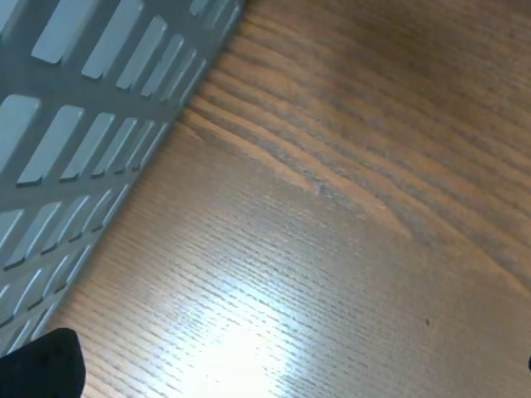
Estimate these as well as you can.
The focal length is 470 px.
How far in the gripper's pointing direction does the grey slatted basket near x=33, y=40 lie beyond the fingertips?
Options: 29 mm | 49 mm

49 mm

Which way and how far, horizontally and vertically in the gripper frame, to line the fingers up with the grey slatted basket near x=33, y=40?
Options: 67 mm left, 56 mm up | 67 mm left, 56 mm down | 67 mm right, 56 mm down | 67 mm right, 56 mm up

67 mm left, 56 mm up

